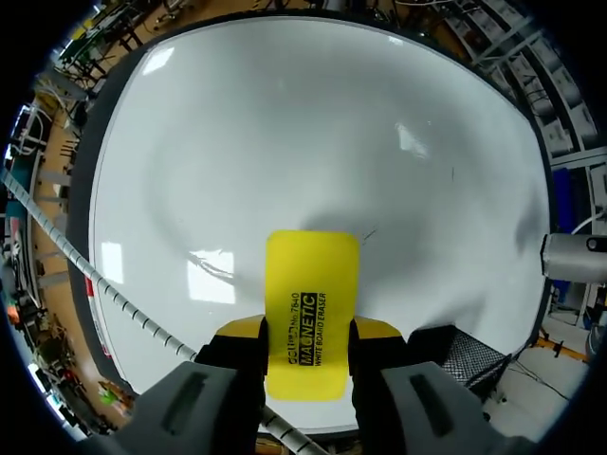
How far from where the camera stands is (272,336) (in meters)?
0.087

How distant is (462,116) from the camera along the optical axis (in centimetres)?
17.6

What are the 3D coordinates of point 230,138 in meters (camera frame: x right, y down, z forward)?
(-0.071, -0.085, 0.159)

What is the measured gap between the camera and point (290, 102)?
6.38 inches

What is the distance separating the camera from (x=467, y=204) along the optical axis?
0.575 ft

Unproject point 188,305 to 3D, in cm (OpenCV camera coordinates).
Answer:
(-11.4, 7.0, 15.6)

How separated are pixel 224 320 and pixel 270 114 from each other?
195mm

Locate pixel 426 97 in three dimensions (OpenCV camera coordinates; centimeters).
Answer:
(14.5, -16.6, 17.2)

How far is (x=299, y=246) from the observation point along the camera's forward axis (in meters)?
0.093

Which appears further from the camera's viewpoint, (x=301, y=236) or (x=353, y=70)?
(x=353, y=70)

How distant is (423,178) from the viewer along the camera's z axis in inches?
6.73

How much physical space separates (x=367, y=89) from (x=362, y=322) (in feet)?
0.705

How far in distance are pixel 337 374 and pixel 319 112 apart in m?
0.204

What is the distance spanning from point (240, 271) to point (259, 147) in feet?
0.356

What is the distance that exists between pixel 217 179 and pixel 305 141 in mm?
84

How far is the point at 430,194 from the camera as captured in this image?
0.171m

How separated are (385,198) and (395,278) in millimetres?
73

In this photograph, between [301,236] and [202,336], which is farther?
[202,336]

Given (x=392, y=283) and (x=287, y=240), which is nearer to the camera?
(x=287, y=240)

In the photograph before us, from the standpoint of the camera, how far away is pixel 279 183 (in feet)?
0.531

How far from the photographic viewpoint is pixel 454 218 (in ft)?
0.570
